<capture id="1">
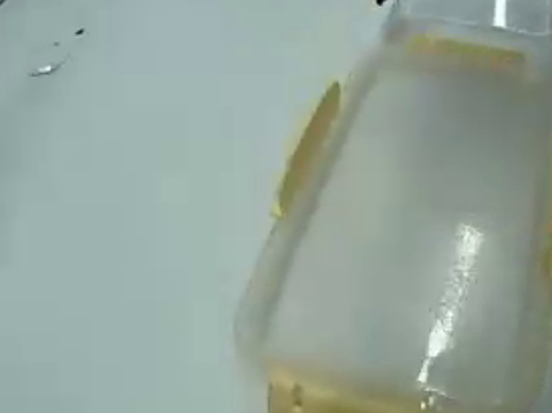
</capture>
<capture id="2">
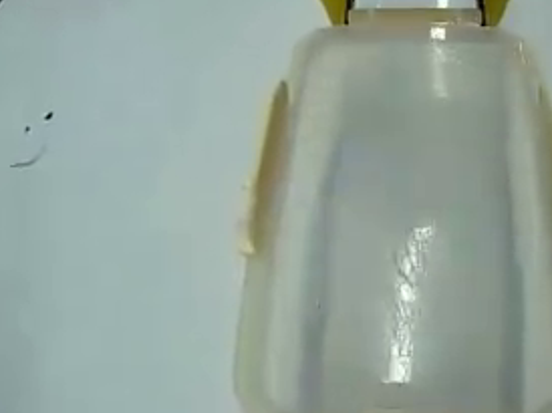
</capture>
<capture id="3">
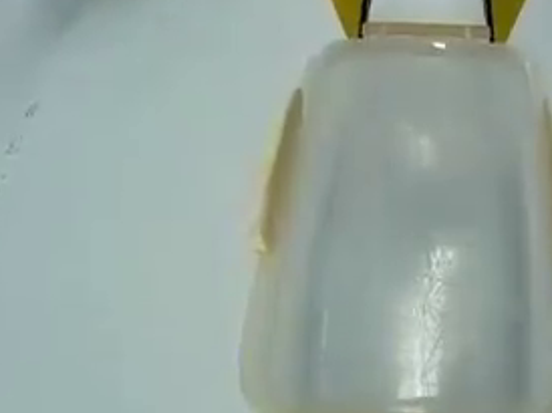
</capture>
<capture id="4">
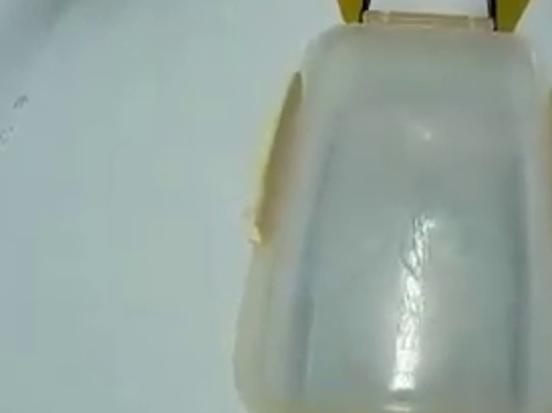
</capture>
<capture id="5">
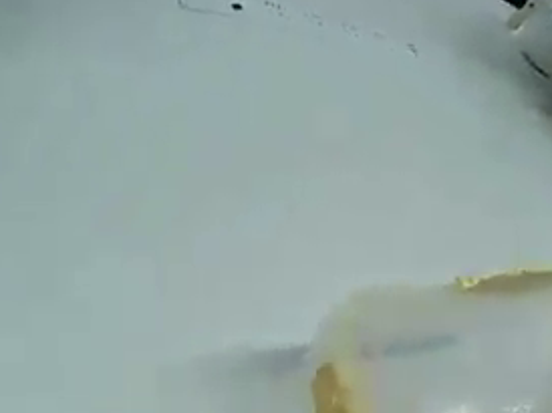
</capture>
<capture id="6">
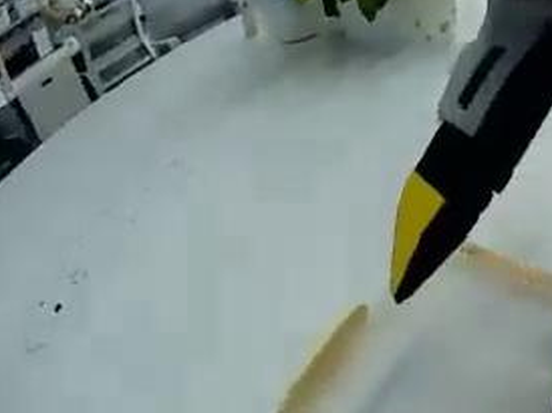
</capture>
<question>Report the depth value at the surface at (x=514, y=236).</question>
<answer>0.270 meters</answer>
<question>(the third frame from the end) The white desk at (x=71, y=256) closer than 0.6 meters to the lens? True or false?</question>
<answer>true</answer>
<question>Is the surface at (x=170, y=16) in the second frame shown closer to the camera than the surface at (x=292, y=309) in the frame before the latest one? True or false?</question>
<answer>false</answer>
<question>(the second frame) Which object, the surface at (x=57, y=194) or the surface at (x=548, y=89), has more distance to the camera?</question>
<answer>the surface at (x=57, y=194)</answer>
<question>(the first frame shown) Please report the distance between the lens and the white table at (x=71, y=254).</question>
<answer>0.217 meters</answer>
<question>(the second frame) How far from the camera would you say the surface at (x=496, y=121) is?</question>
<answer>0.153 meters</answer>
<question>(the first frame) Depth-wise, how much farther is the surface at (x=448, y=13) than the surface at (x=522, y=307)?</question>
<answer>0.107 meters</answer>
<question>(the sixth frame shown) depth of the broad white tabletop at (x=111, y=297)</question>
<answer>0.374 meters</answer>
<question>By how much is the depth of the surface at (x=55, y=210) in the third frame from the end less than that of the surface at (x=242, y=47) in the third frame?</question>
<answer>0.048 meters</answer>
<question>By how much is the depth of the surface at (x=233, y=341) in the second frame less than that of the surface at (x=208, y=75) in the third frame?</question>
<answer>0.097 meters</answer>
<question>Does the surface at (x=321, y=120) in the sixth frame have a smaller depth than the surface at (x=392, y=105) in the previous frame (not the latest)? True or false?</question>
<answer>false</answer>
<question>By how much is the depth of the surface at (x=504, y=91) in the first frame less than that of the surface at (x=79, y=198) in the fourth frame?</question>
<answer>0.093 meters</answer>
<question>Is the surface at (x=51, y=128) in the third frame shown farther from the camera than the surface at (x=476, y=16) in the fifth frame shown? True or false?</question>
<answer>false</answer>
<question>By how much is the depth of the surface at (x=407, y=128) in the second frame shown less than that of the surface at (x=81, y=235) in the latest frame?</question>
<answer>0.319 meters</answer>
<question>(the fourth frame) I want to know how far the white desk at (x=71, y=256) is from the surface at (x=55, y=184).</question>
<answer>0.071 meters</answer>
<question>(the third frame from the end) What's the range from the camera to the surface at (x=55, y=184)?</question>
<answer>0.298 meters</answer>
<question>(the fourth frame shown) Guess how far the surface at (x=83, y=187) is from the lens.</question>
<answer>0.285 meters</answer>
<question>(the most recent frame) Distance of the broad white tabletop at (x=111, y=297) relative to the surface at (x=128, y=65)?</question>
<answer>2.811 meters</answer>
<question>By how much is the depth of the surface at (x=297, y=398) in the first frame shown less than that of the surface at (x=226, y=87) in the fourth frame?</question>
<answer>0.162 meters</answer>
